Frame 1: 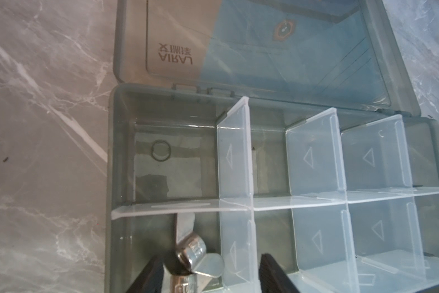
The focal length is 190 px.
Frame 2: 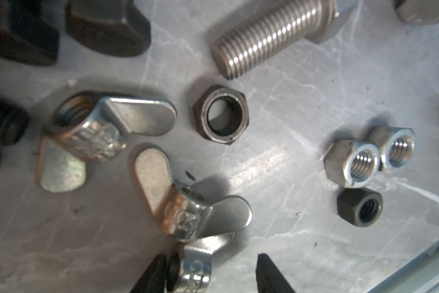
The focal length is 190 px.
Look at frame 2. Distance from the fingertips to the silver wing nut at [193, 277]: 1.3 cm.
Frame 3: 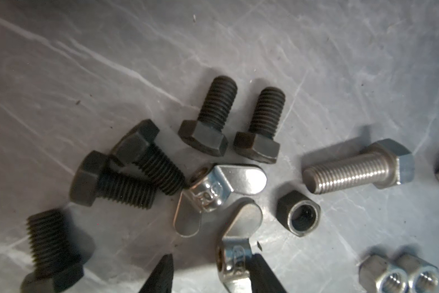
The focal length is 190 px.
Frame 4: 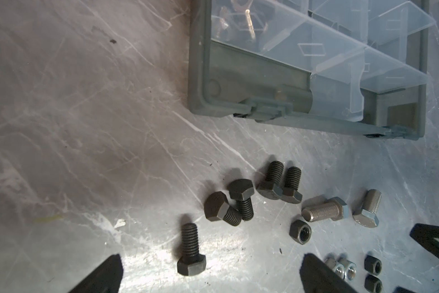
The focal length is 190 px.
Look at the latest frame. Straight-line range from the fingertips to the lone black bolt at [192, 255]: 6.1 cm.
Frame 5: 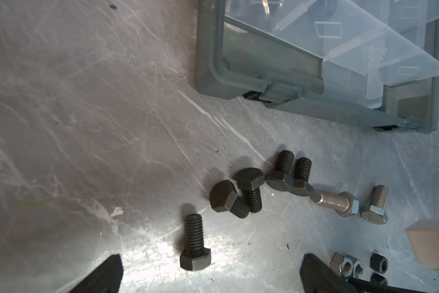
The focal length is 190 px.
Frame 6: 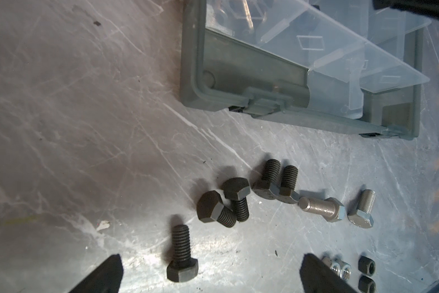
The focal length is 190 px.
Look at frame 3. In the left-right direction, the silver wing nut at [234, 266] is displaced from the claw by 1.2 cm to the right.
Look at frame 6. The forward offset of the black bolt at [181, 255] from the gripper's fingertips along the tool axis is 3.2 cm.
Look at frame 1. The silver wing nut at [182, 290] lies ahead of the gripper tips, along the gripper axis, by 1.1 cm.
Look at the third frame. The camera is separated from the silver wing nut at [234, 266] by 10.0 cm.
